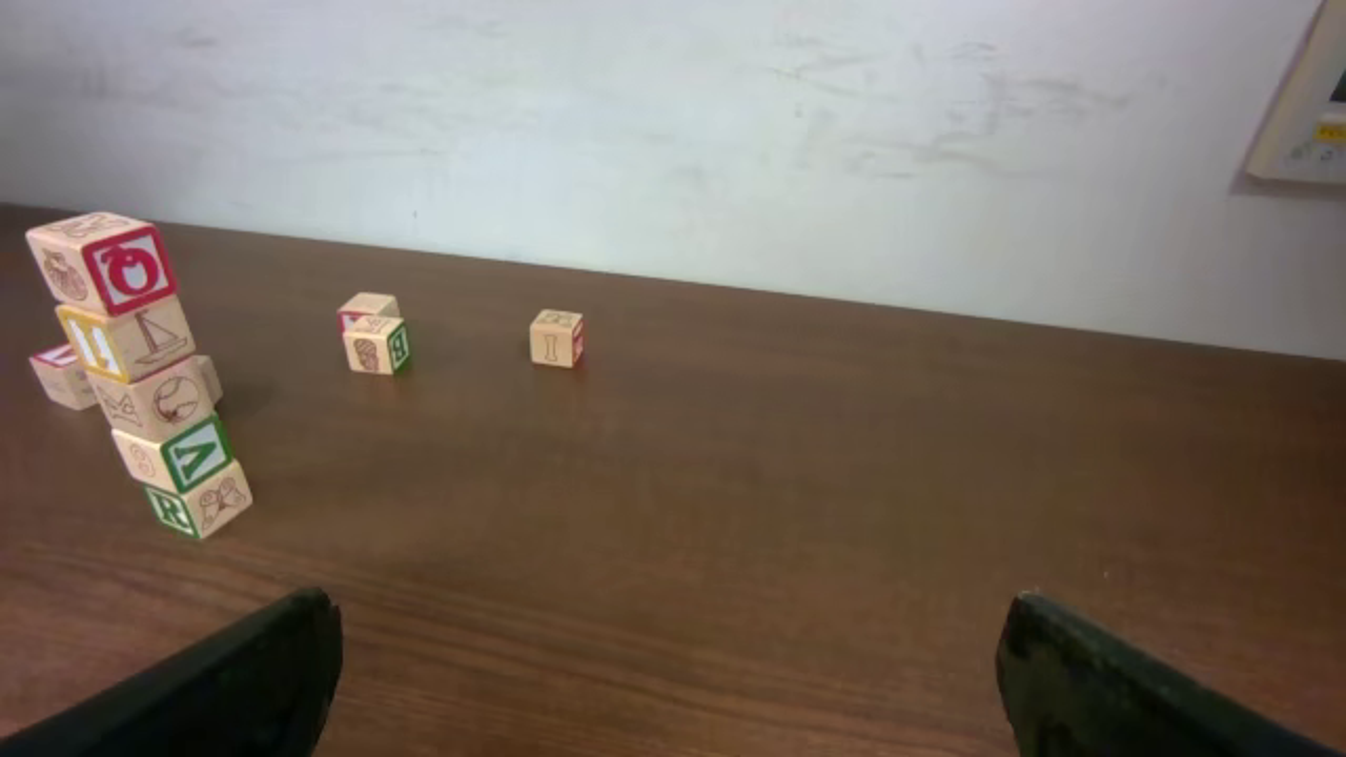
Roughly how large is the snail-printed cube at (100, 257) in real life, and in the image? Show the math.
Real span: about 4.1 cm
Opposite edges: (87, 215), (119, 313)
Apparent span = sqrt((119 - 87)^2 + (313 - 215)^2) = 103 px
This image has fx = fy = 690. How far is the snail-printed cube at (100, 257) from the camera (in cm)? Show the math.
Distance = focal length * real span / apparent span = 690 * 4.1 / 103 = 27.5 cm
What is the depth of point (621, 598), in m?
0.316
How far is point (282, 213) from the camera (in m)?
0.672
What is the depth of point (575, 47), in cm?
55.1
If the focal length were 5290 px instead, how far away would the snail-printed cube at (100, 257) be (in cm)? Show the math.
Distance = focal length * real span / apparent span = 5290 * 4.1 / 103 = 210.6 cm
